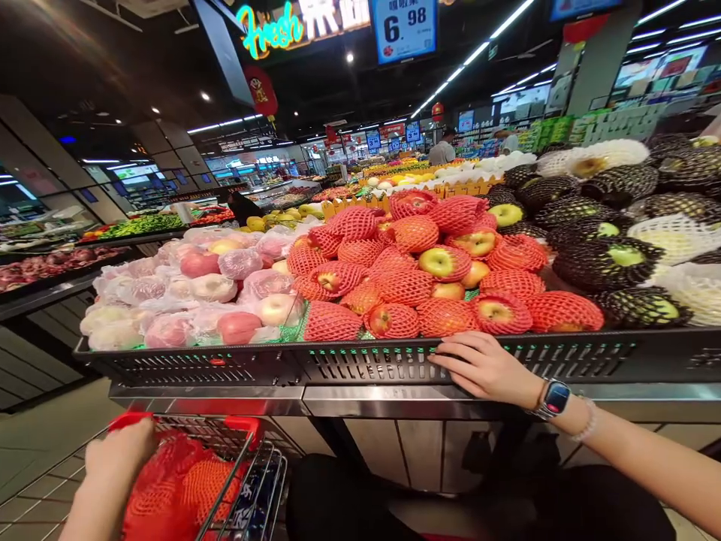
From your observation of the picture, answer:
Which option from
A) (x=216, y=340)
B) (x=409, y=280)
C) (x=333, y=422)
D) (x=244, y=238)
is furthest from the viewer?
(x=244, y=238)

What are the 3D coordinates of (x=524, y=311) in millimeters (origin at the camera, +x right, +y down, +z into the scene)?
(204, 68, 308)

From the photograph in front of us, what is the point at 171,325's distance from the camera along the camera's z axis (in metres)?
0.403

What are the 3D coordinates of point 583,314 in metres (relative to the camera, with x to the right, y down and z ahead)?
(0.268, 0.071, 0.300)

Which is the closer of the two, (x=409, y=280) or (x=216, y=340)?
(x=409, y=280)

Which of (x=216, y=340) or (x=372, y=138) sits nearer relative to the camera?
(x=216, y=340)

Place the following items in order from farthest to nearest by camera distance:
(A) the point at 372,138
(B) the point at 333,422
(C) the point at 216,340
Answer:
(A) the point at 372,138, (B) the point at 333,422, (C) the point at 216,340

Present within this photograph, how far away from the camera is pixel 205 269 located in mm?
474

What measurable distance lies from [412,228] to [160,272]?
23.31 inches

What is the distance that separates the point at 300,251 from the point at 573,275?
0.442 meters

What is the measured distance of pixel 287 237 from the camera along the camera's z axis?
2.108ft

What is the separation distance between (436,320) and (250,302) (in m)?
0.349

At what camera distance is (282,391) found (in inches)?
16.76

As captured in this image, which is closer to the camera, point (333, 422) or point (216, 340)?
point (216, 340)

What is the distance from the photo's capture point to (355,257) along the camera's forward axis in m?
0.424

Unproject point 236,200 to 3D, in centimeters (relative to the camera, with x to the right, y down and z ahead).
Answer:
(-150.9, -113.0, 281.2)

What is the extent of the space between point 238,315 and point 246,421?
12.27 inches

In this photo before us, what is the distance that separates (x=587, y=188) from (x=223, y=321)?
0.721 meters

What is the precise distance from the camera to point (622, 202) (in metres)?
0.441

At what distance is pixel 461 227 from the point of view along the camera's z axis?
38.1 centimetres

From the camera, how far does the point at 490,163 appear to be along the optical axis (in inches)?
108.89

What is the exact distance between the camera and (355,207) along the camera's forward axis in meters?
0.421

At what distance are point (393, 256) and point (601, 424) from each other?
13.69 inches
